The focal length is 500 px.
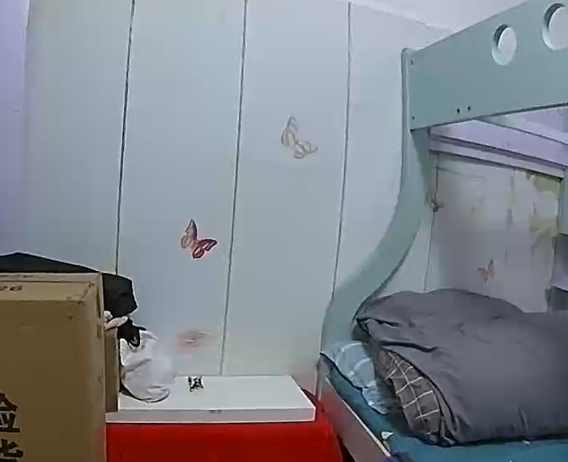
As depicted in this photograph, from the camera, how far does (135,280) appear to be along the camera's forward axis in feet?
5.59

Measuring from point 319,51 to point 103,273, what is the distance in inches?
44.74

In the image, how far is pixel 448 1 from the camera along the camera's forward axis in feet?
6.45

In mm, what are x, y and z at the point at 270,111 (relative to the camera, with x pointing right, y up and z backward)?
(-35, 433, -1790)

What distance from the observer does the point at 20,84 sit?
1494mm

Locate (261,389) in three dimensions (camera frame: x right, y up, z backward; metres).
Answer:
(-0.068, -0.551, -1.696)

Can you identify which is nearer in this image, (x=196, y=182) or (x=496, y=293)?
(x=196, y=182)

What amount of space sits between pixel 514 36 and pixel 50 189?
1.57 meters

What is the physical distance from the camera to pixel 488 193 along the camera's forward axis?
79.89 inches

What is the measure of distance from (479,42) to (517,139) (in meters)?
0.75

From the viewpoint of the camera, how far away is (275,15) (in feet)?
5.82

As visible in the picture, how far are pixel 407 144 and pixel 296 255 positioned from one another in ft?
2.05

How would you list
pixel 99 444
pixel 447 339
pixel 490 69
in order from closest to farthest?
pixel 99 444, pixel 490 69, pixel 447 339

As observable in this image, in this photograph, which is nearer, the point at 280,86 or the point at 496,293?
the point at 280,86

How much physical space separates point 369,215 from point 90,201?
102.3 cm

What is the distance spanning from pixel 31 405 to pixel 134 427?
46.6 cm

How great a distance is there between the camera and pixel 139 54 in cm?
165.8

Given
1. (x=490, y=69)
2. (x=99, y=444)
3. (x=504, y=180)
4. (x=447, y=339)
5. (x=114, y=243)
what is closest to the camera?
(x=99, y=444)

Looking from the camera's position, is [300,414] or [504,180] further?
[504,180]

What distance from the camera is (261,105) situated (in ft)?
5.84

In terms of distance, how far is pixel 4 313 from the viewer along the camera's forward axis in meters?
0.93

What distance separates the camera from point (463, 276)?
2.03m

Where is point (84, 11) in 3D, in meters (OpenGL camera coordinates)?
(-0.664, 0.822, -1.595)
